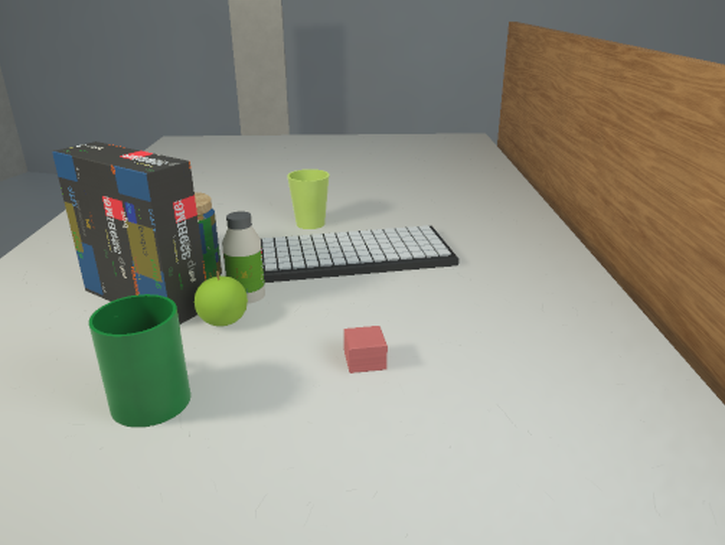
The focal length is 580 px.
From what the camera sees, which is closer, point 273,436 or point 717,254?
point 273,436

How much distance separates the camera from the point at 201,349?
0.645 meters

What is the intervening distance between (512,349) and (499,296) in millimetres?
124

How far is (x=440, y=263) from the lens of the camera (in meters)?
0.826

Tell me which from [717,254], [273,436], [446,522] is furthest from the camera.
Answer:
[717,254]

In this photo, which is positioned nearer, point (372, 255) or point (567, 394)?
point (567, 394)

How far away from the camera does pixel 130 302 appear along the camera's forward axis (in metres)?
0.551

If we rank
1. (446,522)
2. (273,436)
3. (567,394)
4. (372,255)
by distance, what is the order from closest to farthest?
(446,522), (273,436), (567,394), (372,255)

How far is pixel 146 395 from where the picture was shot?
517 millimetres

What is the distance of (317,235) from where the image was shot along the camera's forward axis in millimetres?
896

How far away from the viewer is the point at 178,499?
17.92 inches

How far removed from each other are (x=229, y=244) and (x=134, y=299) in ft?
0.575

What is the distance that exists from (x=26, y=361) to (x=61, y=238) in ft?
1.204

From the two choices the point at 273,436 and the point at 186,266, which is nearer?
the point at 273,436

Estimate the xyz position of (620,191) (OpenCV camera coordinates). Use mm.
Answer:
(378, -119, 856)

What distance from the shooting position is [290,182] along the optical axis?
3.065ft

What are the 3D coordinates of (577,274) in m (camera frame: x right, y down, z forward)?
(0.297, 0.003, 0.808)

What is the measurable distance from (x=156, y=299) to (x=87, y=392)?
0.125 metres

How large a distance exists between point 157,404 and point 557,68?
96.8cm

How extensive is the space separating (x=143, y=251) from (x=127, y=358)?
194 millimetres

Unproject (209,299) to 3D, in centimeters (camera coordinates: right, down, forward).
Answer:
(-17.3, 3.0, 65.6)

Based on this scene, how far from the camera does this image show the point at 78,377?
60.0 centimetres

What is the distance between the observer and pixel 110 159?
2.142 feet
